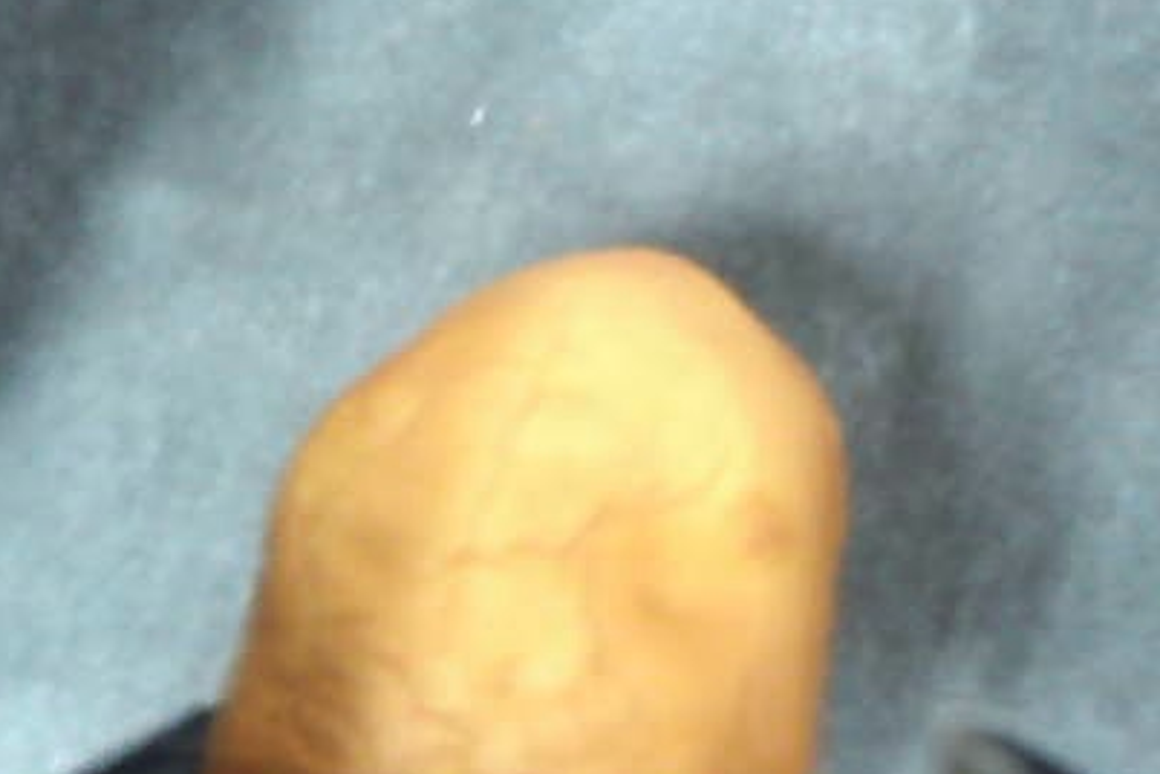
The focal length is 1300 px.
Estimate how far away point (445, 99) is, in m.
0.160
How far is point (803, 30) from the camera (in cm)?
15.6
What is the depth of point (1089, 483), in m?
0.150
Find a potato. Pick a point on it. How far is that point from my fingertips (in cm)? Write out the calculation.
Where the fingertips would meet: at (608, 737), depth ≈ 13.4 cm
Potato: at (523, 694), depth ≈ 10.1 cm
Ahead = object depth - fingertip depth = 10.1 - 13.4 = -3.3 cm
Right of the fingertips ≈ -0.7 cm
Down from the fingertips ≈ -1.0 cm
Distance = √(ahead² + right² + down²) = √((-3.3)² + (-0.7)² + (-1.0)²) = 3.5 cm
